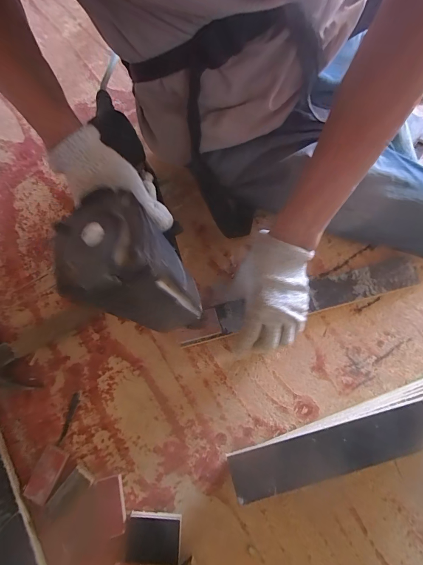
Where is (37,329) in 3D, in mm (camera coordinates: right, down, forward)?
(-272, 74, 469)

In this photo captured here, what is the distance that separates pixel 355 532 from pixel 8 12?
0.670 m

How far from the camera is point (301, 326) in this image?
1.304 ft

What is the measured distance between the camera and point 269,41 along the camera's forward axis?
1.021 ft

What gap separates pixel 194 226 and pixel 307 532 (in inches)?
17.87

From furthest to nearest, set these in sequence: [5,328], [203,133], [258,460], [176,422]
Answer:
[5,328]
[176,422]
[203,133]
[258,460]

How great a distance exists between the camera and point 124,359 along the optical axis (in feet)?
1.461

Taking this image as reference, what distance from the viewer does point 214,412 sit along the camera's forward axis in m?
0.421

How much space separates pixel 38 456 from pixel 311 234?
46.5 centimetres

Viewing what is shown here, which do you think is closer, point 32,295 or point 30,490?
point 30,490

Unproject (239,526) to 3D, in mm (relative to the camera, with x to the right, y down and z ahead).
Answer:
(35, 305, 375)

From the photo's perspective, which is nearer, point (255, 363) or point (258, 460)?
point (258, 460)

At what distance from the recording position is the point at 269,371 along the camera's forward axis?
0.437m

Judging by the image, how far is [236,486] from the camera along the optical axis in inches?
12.48

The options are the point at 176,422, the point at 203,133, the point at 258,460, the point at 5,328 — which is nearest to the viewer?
the point at 258,460

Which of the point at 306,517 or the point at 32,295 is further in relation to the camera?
the point at 32,295

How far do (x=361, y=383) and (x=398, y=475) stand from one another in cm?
11.7

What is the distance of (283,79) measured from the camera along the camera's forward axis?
1.085ft

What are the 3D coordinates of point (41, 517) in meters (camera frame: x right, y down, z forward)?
(-0.213, 0.294, 0.375)

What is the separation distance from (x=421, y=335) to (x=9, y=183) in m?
0.745

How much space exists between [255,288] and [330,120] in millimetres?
203

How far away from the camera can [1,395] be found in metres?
0.428

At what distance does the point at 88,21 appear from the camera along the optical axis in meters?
0.666
